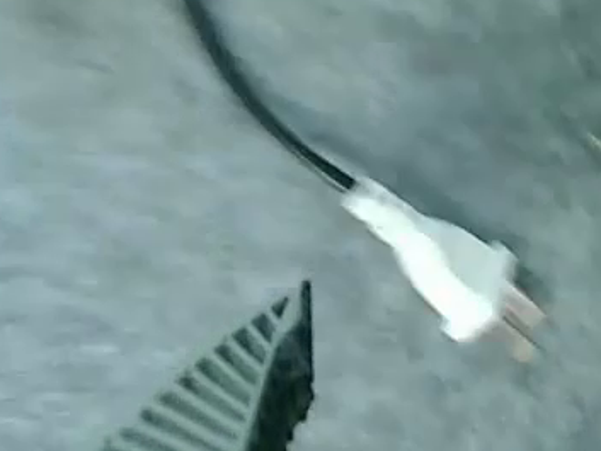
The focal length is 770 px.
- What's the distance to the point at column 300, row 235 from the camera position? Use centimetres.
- 18.2 centimeters
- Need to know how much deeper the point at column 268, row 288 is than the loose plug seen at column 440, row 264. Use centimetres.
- 2.7 centimeters
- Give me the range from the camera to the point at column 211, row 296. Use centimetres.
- 18.9 centimeters
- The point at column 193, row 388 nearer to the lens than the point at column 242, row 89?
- yes
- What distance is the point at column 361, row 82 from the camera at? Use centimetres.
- 16.8 centimeters
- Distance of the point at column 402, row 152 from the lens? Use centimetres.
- 17.2 centimeters
